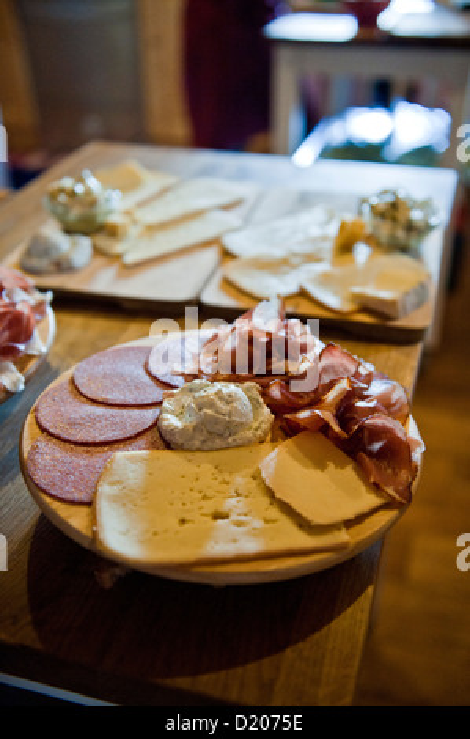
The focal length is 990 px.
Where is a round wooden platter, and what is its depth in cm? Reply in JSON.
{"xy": [211, 574], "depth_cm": 61.3}
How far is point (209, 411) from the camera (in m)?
0.681
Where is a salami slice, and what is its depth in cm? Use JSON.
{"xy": [77, 464], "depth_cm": 68.8}
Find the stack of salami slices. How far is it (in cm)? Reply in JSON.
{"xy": [93, 422], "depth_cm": 72.7}
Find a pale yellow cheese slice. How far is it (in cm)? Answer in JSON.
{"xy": [198, 510], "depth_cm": 64.6}
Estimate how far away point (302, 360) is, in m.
0.749
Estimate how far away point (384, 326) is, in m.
0.878
